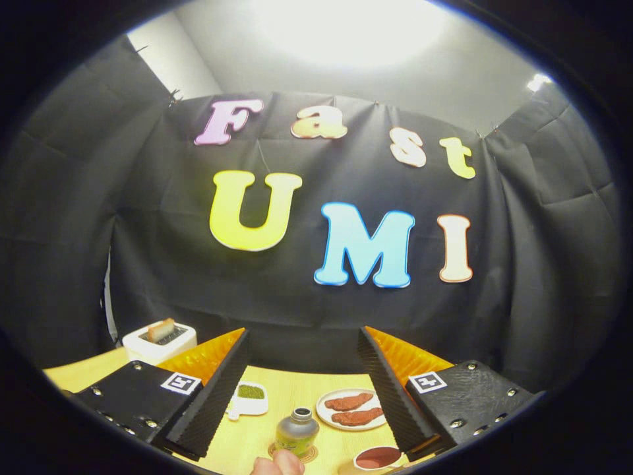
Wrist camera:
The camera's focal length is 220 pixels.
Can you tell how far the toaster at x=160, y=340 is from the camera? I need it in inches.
About 13.5 in from the camera.
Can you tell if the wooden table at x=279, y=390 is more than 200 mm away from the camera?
yes
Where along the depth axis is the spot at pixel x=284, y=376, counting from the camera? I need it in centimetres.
Roughly 52.7 cm from the viewpoint.
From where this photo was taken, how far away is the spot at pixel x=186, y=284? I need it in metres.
0.608 m, roughly.
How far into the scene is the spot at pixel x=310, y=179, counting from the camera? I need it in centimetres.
It's roughly 70.6 cm from the lens.
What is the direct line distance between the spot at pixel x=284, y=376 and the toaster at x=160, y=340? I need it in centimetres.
Estimated: 38.7 cm.
